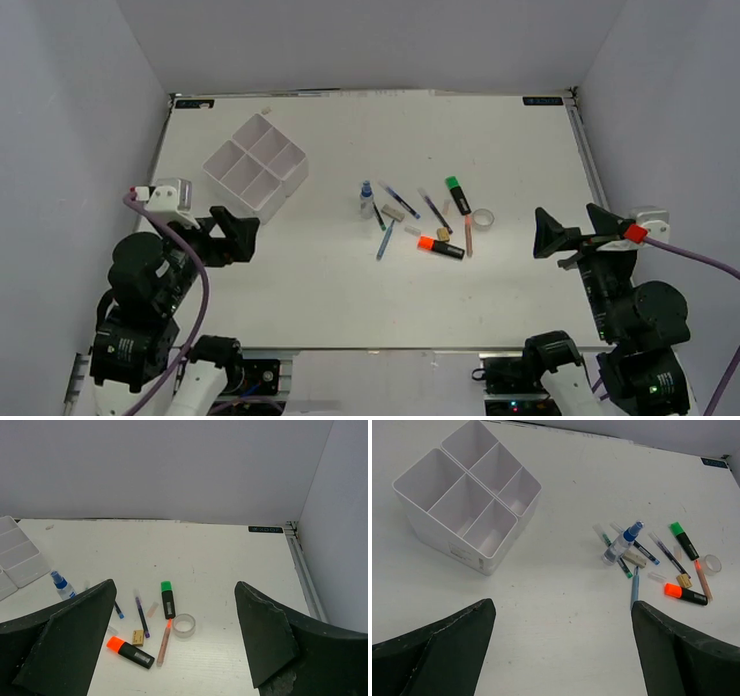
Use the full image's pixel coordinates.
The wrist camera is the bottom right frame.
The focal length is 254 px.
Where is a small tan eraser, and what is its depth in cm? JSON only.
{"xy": [684, 581], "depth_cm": 56.6}
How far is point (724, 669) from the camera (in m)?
0.059
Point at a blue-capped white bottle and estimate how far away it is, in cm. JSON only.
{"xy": [622, 542], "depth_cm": 46.8}
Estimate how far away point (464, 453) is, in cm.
43.0
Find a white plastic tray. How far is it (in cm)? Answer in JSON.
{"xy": [447, 542], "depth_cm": 39.4}
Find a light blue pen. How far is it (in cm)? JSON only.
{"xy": [634, 588], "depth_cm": 52.6}
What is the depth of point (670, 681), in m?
0.091
